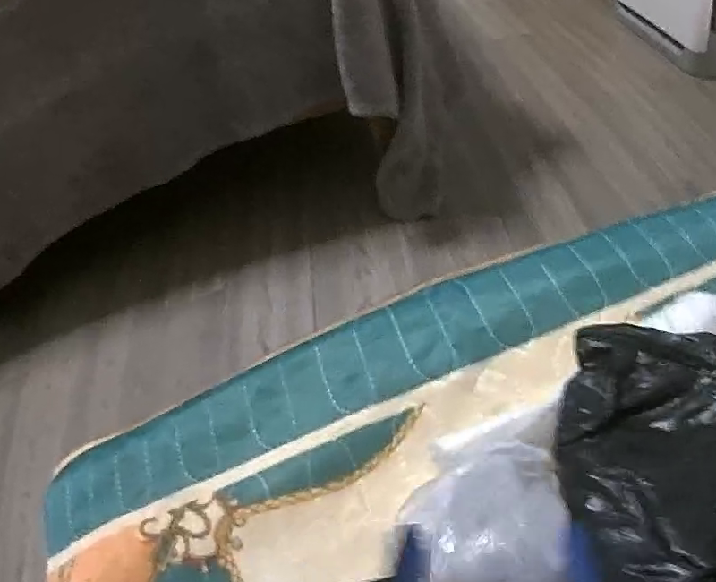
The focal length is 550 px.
<question>In this picture, how far from the camera is pixel (308, 277)?</question>
<answer>66.6cm</answer>
<question>From pixel (567, 115), how far is pixel (361, 443)?</question>
<answer>73.9cm</answer>
<question>Who's closer to the camera, pixel (459, 223) or pixel (244, 149)?</question>
<answer>pixel (459, 223)</answer>
<question>Let me know whether pixel (361, 443) is farther from the camera than 30cm. True or false?</question>
<answer>false</answer>
<question>Find out if pixel (34, 434) is farther than 100cm from the camera
True or false?</question>
<answer>false</answer>
<question>How long would a straight line from pixel (244, 149) to pixel (308, 277) be?</question>
<answer>39.2cm</answer>
